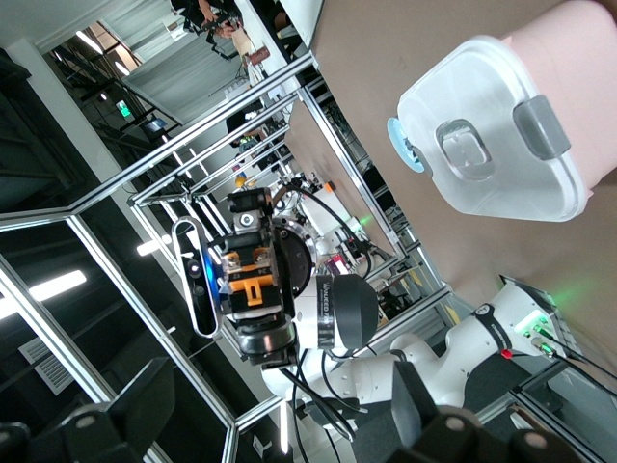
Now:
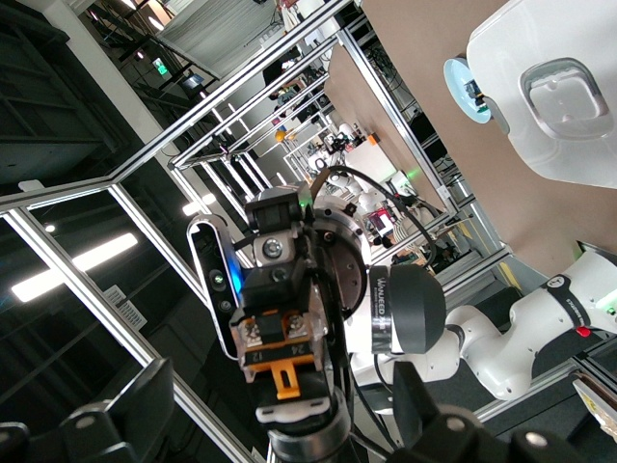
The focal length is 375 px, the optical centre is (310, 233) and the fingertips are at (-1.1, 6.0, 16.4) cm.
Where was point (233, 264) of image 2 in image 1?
[207, 258]
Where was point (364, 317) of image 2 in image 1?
[312, 315]
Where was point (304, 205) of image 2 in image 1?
[267, 199]
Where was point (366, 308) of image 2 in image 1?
[313, 306]
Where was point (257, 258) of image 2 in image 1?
[236, 226]
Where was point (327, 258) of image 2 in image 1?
[282, 244]
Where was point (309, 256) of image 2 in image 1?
[270, 230]
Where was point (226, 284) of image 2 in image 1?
[200, 272]
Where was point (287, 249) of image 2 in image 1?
[256, 221]
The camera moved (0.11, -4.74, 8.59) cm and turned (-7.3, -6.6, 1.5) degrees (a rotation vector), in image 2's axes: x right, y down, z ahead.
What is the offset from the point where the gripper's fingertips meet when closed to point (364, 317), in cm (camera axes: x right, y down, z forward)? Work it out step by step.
Same point in image 1: (312, 315)
Lens distortion: small
Corrected for the turn = (312, 315) rotated by (7.3, 6.6, -1.5) degrees = (357, 266)
Disparity in y = 266 − 317 = -51 px
Pixels from centre = 266 − 233 = 33 px
Depth = (focal length × move down − pixels from centre × move ahead) ÷ disparity = (375 × (-4.74) − 33 × 8.59) ÷ (-51) = (-1777.5 − 283.47) ÷ (-51) = -2060.97 ÷ (-51) = 40.4 cm
Right of the camera ≈ 5.8 cm
Down from the camera ≈ 9.2 cm
From the fingertips = (right, down, depth) − fingertips = (5.8, 9.2, 40.4) − (-1.1, 6.0, 16.4) = (6.9, 3.2, 24.0) cm
Between the fingers? no
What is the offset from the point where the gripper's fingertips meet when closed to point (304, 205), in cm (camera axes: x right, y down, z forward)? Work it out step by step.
Same point in image 1: (267, 199)
Lens distortion: small
Corrected for the turn = (267, 199) rotated by (7.3, 6.6, -1.5) degrees = (309, 151)
Disparity in y = 151 − 205 = -54 px
Pixels from centre = 151 − 233 = -82 px
Depth = (focal length × move down − pixels from centre × move ahead) ÷ disparity = (375 × (-4.74) − (-82) × 8.59) ÷ (-54) = (-1777.5 − (-704.38)) ÷ (-54) = -1073.12 ÷ (-54) = 19.9 cm
Right of the camera = (x − centre x) × depth ÷ focal length = (304 − 310) × 19.9 ÷ 375 = -0.3 cm
Down from the camera = (y − centre y) × depth ÷ focal length = (205 − 233) × 19.9 ÷ 375 = -1.5 cm
From the fingertips = (right, down, depth) − fingertips = (-0.3, -1.5, 19.9) − (-1.1, 6.0, 16.4) = (0.8, -7.5, 3.5) cm
Between the fingers? no
